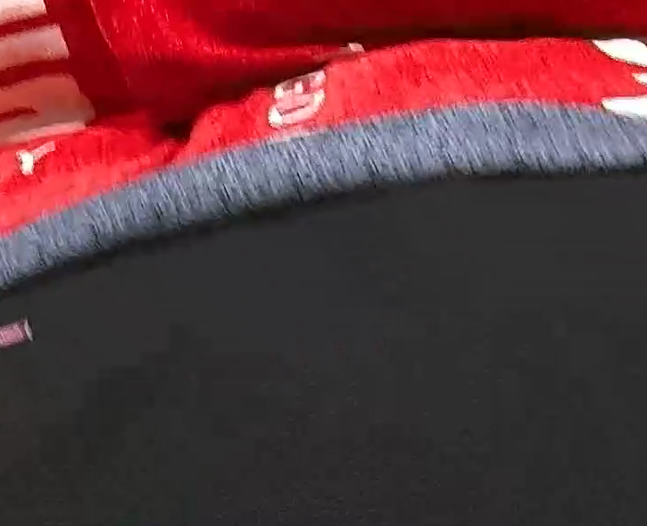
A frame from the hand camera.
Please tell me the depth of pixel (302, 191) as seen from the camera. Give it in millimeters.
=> 185 mm
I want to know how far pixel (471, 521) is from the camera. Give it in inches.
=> 4.4 in
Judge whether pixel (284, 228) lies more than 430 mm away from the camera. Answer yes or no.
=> no
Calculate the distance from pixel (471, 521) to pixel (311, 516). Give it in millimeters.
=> 38 mm
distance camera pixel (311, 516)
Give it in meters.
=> 0.119 m
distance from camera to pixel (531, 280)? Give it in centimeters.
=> 15.0 cm
